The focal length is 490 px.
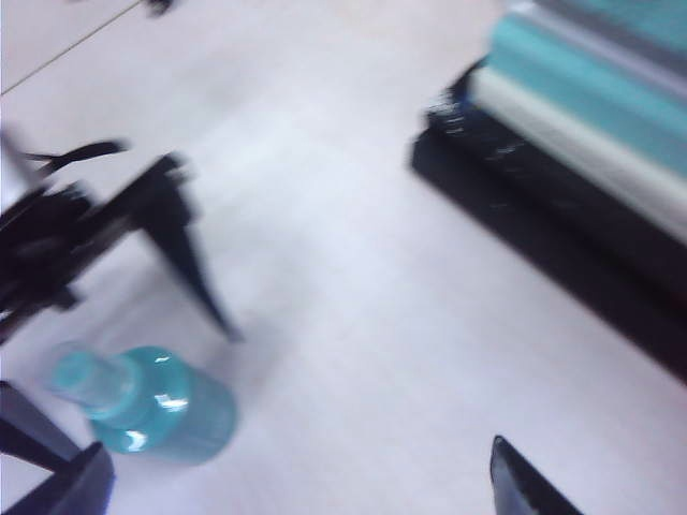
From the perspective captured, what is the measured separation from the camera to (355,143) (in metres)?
0.358

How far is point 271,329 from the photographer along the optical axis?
30.2 cm

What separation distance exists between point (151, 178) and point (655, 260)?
0.806 ft

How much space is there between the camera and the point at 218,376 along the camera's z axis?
0.293 meters

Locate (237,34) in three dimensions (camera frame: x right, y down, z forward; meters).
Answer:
(-0.097, -0.192, 0.426)

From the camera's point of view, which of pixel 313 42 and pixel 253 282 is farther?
pixel 313 42

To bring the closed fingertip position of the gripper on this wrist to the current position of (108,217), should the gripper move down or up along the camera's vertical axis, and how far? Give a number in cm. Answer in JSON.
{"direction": "up", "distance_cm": 5.4}

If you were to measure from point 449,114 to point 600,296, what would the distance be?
5.38 inches

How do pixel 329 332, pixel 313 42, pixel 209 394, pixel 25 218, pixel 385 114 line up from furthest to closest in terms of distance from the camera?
pixel 313 42 → pixel 385 114 → pixel 329 332 → pixel 209 394 → pixel 25 218

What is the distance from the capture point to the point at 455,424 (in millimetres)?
265

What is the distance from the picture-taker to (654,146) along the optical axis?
0.749ft

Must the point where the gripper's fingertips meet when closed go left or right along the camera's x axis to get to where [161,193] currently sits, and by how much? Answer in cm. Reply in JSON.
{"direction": "left", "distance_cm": 7.8}

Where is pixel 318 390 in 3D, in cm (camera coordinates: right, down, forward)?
(-1.8, 7.8, 28.2)

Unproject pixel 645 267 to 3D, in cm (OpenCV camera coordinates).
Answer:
(14.7, 0.6, 24.5)

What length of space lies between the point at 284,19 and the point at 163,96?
0.124 metres

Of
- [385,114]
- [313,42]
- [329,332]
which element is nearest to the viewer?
[329,332]

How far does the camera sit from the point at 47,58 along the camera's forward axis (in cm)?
44.7

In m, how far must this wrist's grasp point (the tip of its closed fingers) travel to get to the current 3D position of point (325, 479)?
0.184

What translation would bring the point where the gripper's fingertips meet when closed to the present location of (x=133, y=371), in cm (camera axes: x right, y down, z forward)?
(-8.2, 1.1, 11.0)

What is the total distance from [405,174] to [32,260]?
0.743 feet

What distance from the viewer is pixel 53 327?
0.321m

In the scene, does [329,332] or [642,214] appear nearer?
[642,214]

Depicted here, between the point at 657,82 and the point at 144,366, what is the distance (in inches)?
10.26

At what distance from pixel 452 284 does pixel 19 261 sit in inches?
8.74

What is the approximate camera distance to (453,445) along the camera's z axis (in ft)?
0.855

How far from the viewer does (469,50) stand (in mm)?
383

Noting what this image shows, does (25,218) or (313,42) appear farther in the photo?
(313,42)
